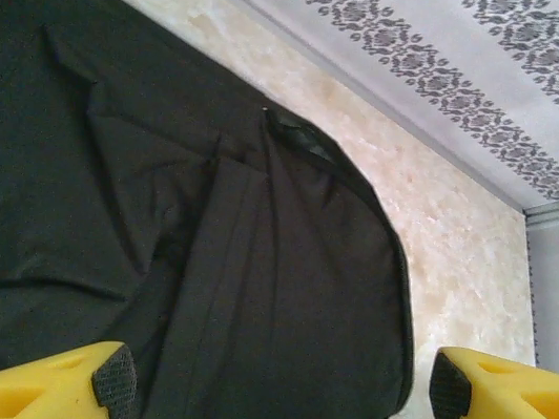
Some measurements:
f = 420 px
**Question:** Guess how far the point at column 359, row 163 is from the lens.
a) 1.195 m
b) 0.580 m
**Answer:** b)

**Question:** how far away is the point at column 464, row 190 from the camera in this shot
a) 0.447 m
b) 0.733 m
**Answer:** b)

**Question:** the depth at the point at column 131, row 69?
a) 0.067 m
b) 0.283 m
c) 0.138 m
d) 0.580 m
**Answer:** b)

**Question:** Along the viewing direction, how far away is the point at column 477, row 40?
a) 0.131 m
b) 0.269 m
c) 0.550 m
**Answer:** c)

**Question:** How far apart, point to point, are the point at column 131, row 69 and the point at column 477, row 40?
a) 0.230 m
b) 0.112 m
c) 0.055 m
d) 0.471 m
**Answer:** d)

